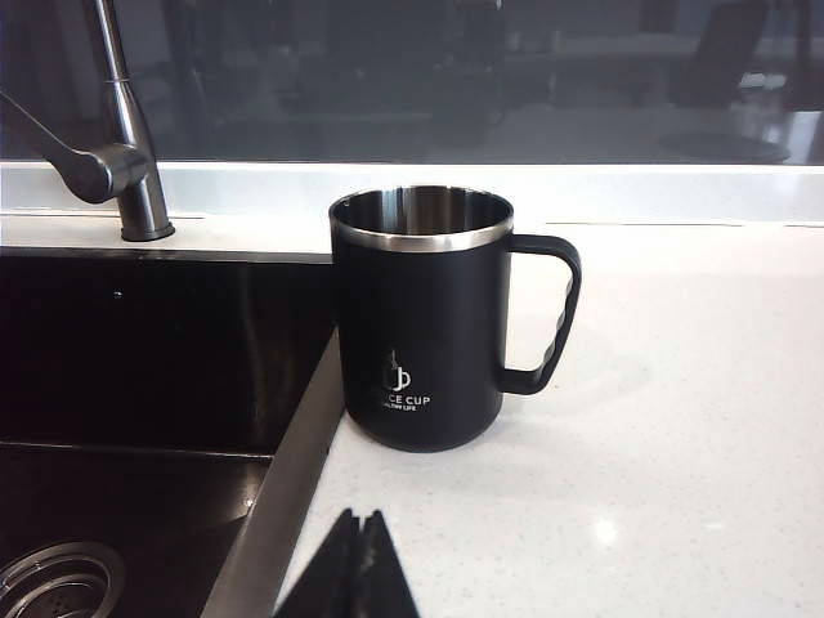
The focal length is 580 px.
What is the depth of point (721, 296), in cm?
43.7
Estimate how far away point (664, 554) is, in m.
0.225
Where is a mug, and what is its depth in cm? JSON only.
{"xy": [419, 316], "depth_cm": 24.0}
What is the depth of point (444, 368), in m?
0.252
